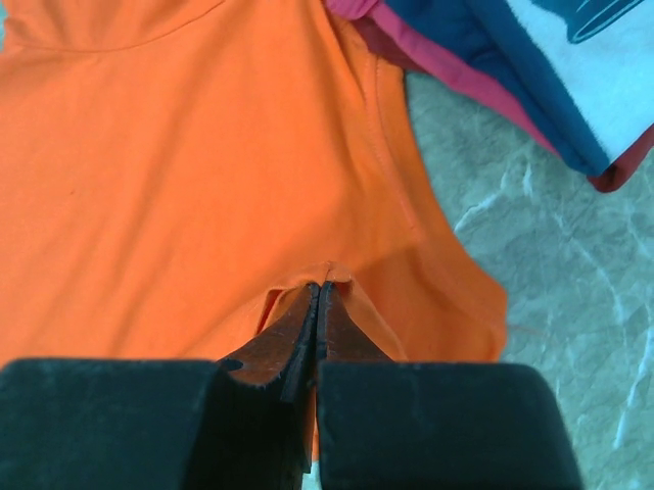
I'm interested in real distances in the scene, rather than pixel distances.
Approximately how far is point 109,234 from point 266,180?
0.115m

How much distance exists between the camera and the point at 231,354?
84mm

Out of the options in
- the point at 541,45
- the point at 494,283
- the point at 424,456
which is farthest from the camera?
the point at 494,283

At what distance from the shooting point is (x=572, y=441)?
0.263 metres

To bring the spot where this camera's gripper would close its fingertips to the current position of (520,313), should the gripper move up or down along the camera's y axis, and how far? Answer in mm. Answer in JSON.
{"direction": "down", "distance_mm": 29}

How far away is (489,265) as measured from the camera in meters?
0.267

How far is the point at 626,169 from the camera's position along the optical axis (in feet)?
0.736

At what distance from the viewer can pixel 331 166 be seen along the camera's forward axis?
0.267m

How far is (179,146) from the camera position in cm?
27.3

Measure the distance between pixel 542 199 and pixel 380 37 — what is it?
0.149m

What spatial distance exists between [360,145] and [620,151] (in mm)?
145

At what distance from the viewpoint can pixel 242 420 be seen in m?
0.045

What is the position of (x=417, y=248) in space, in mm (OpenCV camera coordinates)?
(54, 4, 266)

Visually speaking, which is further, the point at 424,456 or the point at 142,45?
the point at 142,45

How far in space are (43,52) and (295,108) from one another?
0.180 metres

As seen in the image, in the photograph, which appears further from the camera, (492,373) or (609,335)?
(609,335)

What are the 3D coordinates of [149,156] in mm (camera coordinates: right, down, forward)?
(-127, -59, 274)

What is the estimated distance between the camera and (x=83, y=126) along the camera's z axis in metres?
0.276

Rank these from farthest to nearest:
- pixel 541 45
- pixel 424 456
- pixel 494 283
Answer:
pixel 494 283
pixel 541 45
pixel 424 456

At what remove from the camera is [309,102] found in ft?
0.874

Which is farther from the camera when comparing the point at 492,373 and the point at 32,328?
the point at 32,328

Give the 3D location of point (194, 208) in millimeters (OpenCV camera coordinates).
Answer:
(-95, -23, 273)

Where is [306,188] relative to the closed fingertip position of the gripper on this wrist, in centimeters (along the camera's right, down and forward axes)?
(-1.4, -5.5, 11.9)

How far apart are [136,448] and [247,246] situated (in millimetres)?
245

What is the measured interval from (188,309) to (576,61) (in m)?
0.264

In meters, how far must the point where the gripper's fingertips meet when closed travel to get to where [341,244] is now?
0.121

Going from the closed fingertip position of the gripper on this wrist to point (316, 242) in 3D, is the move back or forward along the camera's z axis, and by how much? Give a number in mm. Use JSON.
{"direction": "forward", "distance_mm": 120}
